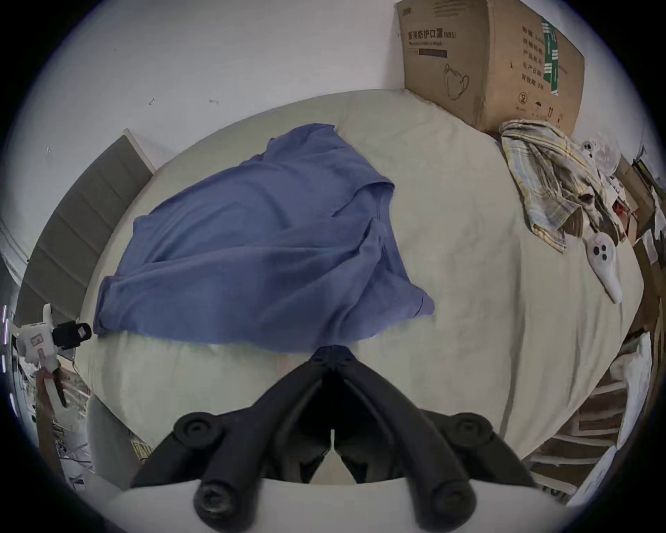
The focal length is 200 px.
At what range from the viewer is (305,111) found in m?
0.546

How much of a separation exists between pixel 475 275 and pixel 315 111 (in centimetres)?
67.1

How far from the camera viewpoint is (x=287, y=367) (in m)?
0.162

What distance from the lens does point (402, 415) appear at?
5.0 centimetres

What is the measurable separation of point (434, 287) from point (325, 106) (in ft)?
2.321

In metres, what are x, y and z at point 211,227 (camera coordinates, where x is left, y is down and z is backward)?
(0.194, -0.064, -0.272)

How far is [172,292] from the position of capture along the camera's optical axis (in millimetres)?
202

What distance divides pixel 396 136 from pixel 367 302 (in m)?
0.363

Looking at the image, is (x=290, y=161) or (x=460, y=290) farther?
(x=290, y=161)

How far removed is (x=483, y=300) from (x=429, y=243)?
85 millimetres

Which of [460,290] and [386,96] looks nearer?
[460,290]

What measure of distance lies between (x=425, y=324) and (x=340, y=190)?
0.656 ft

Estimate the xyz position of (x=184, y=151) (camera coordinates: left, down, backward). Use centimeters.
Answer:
(81.1, -63.1, -75.3)

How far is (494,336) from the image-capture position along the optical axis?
0.448ft

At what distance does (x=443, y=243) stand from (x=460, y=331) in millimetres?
98

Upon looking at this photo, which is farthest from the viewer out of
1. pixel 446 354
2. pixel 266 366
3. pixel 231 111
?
pixel 231 111

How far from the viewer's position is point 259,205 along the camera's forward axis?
0.274 m

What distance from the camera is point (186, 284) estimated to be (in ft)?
0.664

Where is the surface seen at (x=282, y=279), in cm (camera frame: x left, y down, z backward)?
(4.9, 1.2, -18.8)

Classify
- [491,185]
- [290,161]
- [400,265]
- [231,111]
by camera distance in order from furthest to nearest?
[231,111] → [290,161] → [491,185] → [400,265]

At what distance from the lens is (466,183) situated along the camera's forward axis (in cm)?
24.1

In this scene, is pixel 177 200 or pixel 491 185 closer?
pixel 491 185

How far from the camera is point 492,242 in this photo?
0.607 ft
